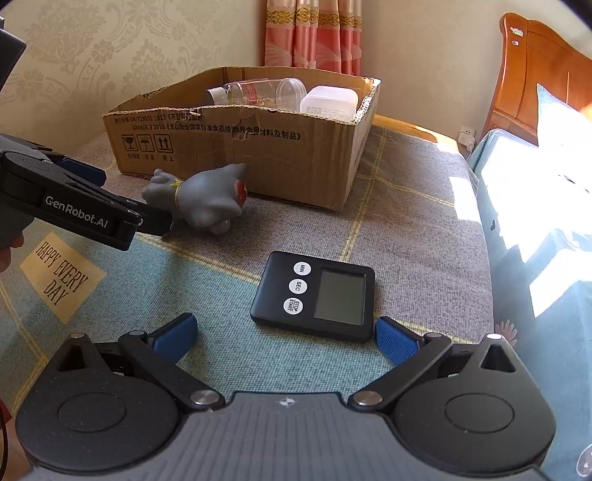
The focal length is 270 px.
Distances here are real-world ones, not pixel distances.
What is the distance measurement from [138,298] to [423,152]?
0.363 meters

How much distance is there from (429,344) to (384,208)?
0.557 feet

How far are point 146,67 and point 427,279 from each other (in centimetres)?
58.9

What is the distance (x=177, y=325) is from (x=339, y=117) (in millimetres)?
269

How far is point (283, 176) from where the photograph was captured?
0.207m

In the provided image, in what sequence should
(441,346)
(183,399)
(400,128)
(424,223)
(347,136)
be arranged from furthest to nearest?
(400,128), (424,223), (347,136), (441,346), (183,399)

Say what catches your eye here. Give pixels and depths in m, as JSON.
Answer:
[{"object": "timer", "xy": [315, 294], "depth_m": 0.159}, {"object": "blanket", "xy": [407, 241], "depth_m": 0.203}]

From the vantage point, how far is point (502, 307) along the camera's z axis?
0.539 m

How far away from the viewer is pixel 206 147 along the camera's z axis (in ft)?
0.687

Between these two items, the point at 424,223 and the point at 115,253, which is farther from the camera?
the point at 424,223

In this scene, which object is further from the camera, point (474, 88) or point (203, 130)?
point (474, 88)

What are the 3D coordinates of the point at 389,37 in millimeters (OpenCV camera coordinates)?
(489, -1019, 936)

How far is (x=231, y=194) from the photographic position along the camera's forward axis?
0.607 feet

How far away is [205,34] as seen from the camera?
19.66 inches

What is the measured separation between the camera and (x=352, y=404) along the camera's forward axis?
5.6 cm

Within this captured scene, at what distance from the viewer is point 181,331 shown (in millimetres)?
115

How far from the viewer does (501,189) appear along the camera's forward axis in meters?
0.724

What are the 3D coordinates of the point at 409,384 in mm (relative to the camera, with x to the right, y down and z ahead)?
(32, 34, 61)
